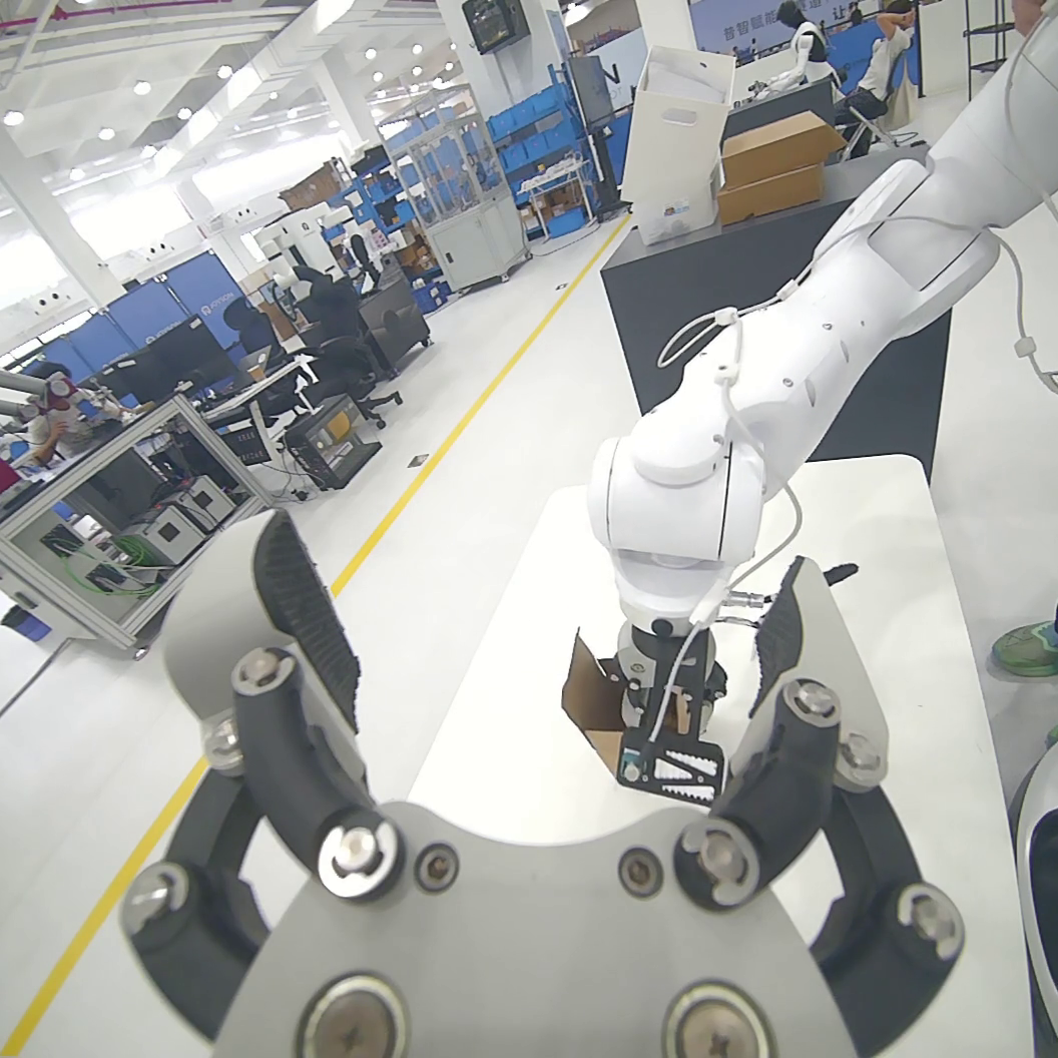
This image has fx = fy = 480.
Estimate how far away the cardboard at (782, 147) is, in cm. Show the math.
Actual size ≈ 22.1 cm
Edge pixels: (723, 167), (834, 130)
Size in the image = √((834 - 723)² + (167 - 130)²) = 117 px
Distance = focal length · actual size / size in the image = 480 · 22.1 / 117 = 90.7 cm
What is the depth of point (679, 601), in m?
0.320
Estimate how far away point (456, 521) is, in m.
2.244
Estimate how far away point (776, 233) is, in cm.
98.3
